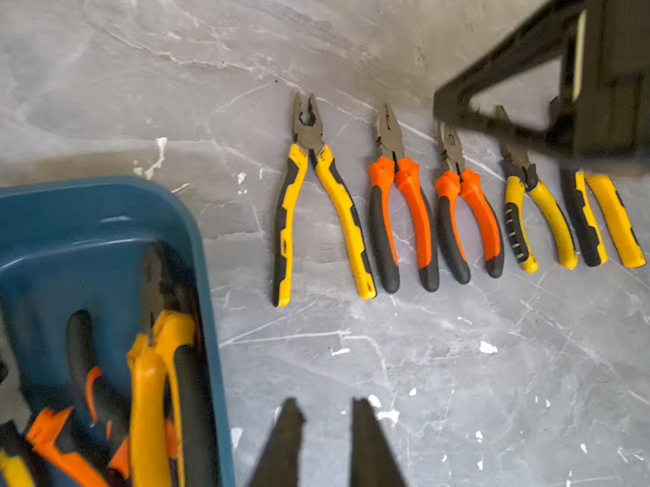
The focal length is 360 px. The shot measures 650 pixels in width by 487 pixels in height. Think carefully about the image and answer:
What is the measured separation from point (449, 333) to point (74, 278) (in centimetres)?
27.3

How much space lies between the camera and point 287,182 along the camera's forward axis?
288 millimetres

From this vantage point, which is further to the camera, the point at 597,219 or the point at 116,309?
the point at 597,219

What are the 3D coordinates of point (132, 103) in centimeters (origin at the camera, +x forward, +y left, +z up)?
(29.4, 16.0, 11.0)

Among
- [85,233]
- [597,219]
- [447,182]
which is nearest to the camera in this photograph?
[85,233]

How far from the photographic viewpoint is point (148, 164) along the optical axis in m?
0.28

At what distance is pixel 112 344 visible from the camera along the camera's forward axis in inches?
9.44

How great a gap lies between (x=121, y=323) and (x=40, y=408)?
0.06 meters

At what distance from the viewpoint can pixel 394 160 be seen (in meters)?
0.31

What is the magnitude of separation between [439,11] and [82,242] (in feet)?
1.36

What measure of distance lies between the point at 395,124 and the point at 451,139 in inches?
2.15

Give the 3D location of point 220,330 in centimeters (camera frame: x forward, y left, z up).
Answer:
(25.8, 7.3, -5.5)

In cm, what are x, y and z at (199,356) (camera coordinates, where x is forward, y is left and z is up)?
(21.0, 7.1, -5.9)

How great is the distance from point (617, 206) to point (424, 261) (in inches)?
8.02

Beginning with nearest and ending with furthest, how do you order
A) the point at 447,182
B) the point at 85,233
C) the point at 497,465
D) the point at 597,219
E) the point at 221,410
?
the point at 221,410
the point at 85,233
the point at 497,465
the point at 447,182
the point at 597,219

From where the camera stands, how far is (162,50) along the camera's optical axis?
0.31 metres

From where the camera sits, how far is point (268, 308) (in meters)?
0.27

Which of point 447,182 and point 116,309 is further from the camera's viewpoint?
point 447,182

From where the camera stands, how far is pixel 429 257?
0.29 m

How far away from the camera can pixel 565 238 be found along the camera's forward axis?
1.061 feet

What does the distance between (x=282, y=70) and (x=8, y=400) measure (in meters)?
0.30

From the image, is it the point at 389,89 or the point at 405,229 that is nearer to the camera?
the point at 405,229

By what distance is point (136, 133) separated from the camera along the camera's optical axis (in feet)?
0.94
